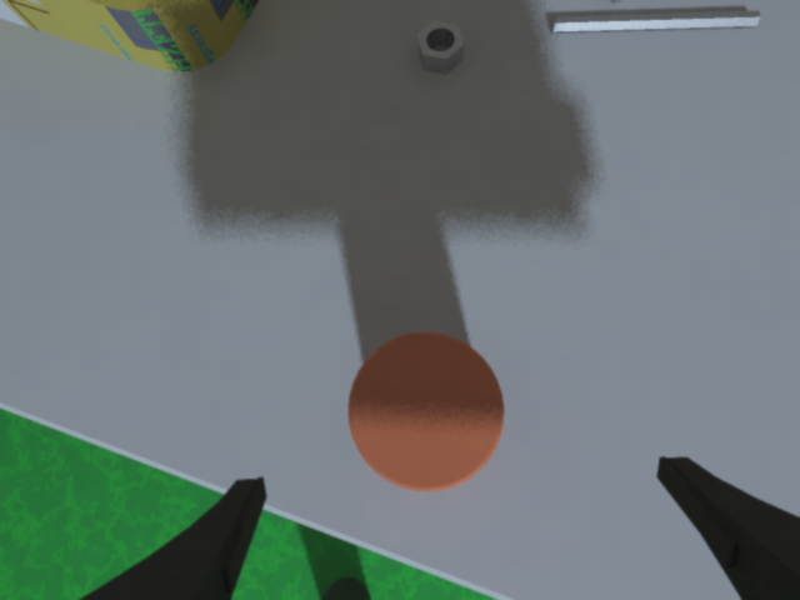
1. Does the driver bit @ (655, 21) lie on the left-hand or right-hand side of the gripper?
right
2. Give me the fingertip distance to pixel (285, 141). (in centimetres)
approximately 14.4 centimetres
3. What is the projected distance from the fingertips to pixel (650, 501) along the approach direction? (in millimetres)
approximately 36 millimetres
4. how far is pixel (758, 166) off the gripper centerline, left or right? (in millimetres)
right by 114 millimetres
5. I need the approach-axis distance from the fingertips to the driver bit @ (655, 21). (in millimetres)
approximately 126 millimetres
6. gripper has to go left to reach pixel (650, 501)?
nope
